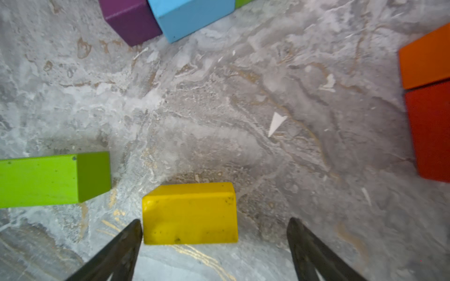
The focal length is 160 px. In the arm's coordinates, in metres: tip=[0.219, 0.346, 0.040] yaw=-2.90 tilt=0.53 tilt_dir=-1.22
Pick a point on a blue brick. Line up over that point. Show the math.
Blue brick: pixel (191, 17)
Where the gripper would land: (216, 228)
Offset right in the picture: about -0.019 m
Offset up in the picture: about 0.131 m
Picture right, in the arm's axes = (cos(yaw), sin(yaw)) = (cos(-2.90), sin(-2.90)) = (-0.971, -0.239)
Picture up, in the arm's axes = (-sin(yaw), cos(yaw)) = (0.239, -0.971)
Move = offset right * picture right + offset up * picture up = -0.019 * (-0.971, -0.239) + 0.131 * (0.239, -0.971) = (0.050, -0.123) m
Target = tip + move = (0.219, 0.346) + (0.050, -0.123) = (0.269, 0.223) m
Length of the move = sqrt(0.050^2 + (-0.123)^2) = 0.133 m
Lined up already (within 0.02 m)? 0.133 >= 0.02, so no
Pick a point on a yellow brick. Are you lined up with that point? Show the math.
Yellow brick: pixel (189, 213)
Where the gripper would land: (216, 228)
Offset right in the picture: about -0.016 m
Offset up in the picture: about 0.010 m
Picture right, in the arm's axes = (cos(yaw), sin(yaw)) = (cos(-2.90), sin(-2.90)) = (-0.971, -0.239)
Picture up, in the arm's axes = (-sin(yaw), cos(yaw)) = (0.239, -0.971)
Move = offset right * picture right + offset up * picture up = -0.016 * (-0.971, -0.239) + 0.010 * (0.239, -0.971) = (0.018, -0.006) m
Target = tip + move = (0.219, 0.346) + (0.018, -0.006) = (0.237, 0.340) m
Length of the move = sqrt(0.018^2 + (-0.006)^2) = 0.019 m
Lined up (within 0.02 m)? 0.019 < 0.02, so yes
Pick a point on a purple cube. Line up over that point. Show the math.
Purple cube: pixel (131, 22)
Where the gripper would land: (216, 228)
Offset right in the picture: about -0.060 m
Offset up in the picture: about 0.126 m
Picture right, in the arm's axes = (cos(yaw), sin(yaw)) = (cos(-2.90), sin(-2.90)) = (-0.971, -0.239)
Picture up, in the arm's axes = (-sin(yaw), cos(yaw)) = (0.239, -0.971)
Move = offset right * picture right + offset up * picture up = -0.060 * (-0.971, -0.239) + 0.126 * (0.239, -0.971) = (0.088, -0.108) m
Target = tip + move = (0.219, 0.346) + (0.088, -0.108) = (0.307, 0.238) m
Length of the move = sqrt(0.088^2 + (-0.108)^2) = 0.139 m
Lined up already (within 0.02 m)? 0.139 >= 0.02, so no
